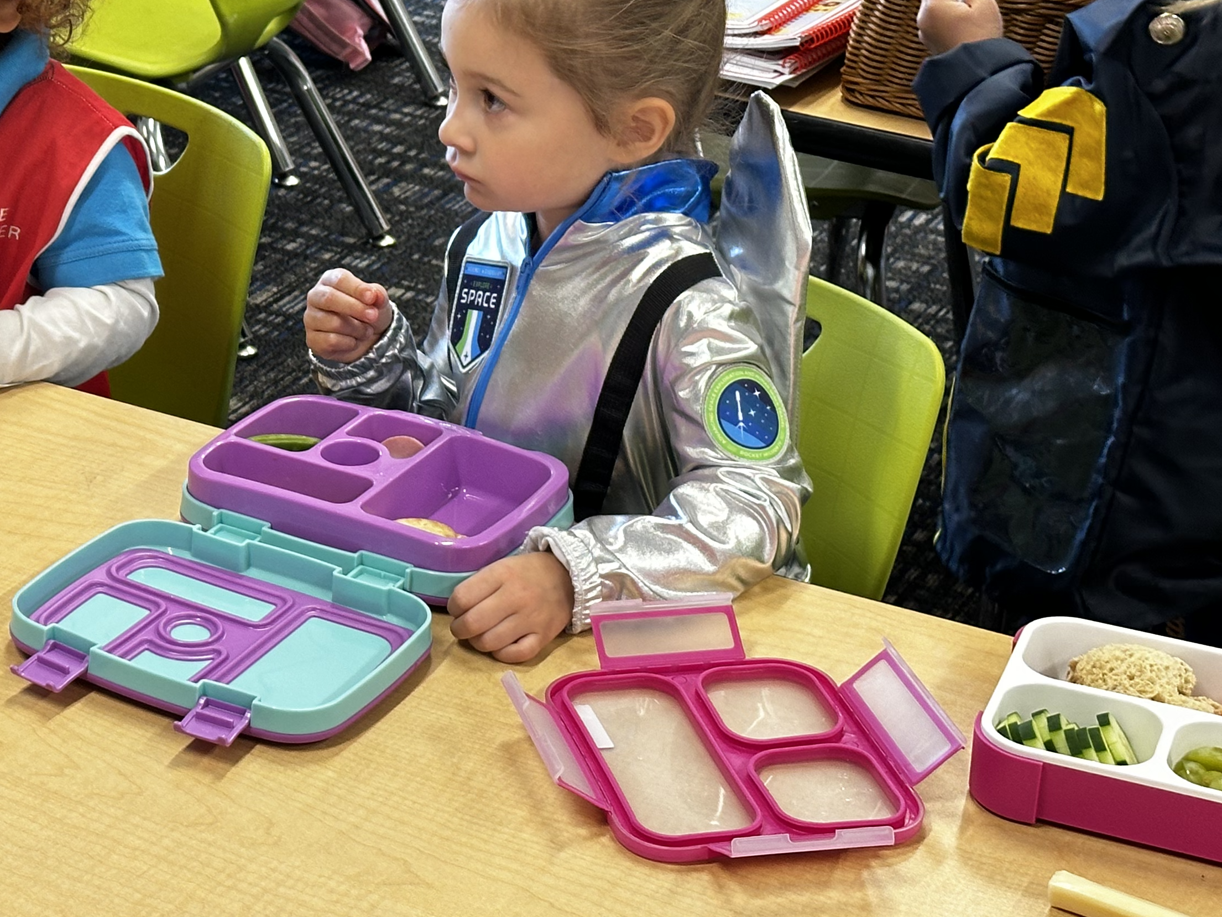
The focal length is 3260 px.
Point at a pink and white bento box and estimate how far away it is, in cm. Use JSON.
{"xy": [734, 740], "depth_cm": 170.0}
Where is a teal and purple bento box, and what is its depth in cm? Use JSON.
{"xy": [286, 569], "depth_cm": 183.8}
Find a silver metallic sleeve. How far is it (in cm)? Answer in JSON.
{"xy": [705, 486], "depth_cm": 186.2}
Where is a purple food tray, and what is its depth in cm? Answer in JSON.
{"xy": [381, 484], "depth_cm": 187.9}
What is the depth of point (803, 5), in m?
2.624
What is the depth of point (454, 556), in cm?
181.0
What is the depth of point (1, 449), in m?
1.998
